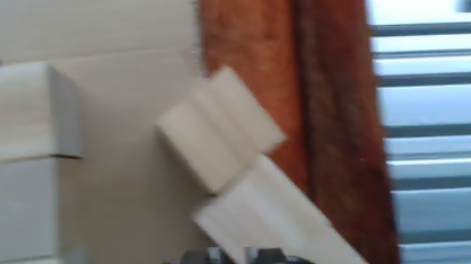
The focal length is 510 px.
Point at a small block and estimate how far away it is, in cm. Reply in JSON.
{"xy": [14, 103], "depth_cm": 31.7}
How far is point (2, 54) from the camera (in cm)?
38.0
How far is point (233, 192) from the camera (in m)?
0.322
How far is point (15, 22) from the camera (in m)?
0.384
